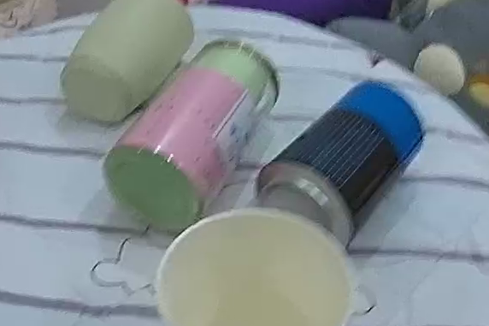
[request] Cutting the photo along a vertical line between the paper cup seen at (252, 312) and the blue-capped can seen at (345, 159), which half, right or left, would the paper cup seen at (252, 312) end up in?
(A) left
(B) right
[reply] (A)
[request] Which side of the green cup seen at (127, 64), left or right, should a spoon go if it must sit between the green cup seen at (127, 64) and the blue-capped can seen at (345, 159) in the picture?
(A) left
(B) right
[reply] (B)
[request] Which side of the green cup seen at (127, 64) would you tap to send it away from the middle of the picture, left or right?
(A) left
(B) right
[reply] (B)
[request] Would a depth camera at this viewpoint give the paper cup seen at (252, 312) a lesser depth reading than the green cup seen at (127, 64)?
(A) yes
(B) no
[reply] (A)
